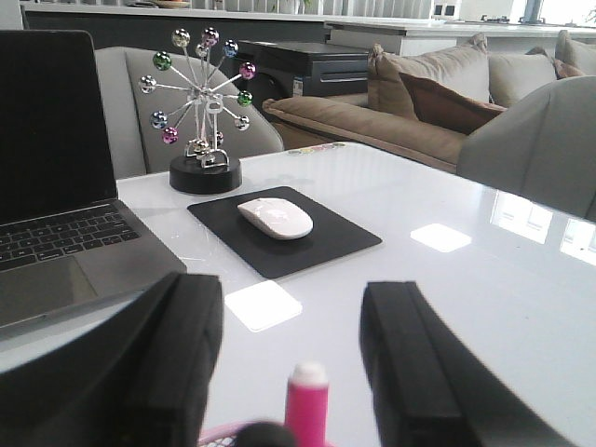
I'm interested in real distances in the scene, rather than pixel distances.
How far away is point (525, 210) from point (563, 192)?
339 mm

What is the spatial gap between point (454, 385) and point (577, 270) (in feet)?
1.700

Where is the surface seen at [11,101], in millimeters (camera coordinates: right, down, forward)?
(-310, -109, 498)

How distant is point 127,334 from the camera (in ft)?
0.272

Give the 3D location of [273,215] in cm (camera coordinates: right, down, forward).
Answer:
(-3.0, 1.5, 53.5)

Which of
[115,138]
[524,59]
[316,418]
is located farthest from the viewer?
[524,59]

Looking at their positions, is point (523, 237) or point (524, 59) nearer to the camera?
point (523, 237)

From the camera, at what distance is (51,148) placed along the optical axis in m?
0.531

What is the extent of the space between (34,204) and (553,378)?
1.798 ft

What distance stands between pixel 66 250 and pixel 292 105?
1.259 m

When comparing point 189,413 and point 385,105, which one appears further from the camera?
point 385,105

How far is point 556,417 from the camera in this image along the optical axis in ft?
1.044

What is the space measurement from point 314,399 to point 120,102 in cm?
78.2

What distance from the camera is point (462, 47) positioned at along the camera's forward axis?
6.852 ft

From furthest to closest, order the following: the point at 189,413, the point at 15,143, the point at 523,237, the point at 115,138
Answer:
the point at 115,138
the point at 523,237
the point at 15,143
the point at 189,413

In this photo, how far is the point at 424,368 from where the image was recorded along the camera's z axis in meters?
0.081

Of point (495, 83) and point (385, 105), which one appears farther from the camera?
point (495, 83)

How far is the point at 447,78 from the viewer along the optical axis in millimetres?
1857

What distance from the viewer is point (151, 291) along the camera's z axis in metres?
0.100

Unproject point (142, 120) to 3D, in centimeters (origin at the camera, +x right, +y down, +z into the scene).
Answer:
(-29.2, -15.3, 85.4)

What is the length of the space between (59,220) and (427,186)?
0.521 metres

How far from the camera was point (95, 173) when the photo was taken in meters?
0.565

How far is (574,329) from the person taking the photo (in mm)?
412
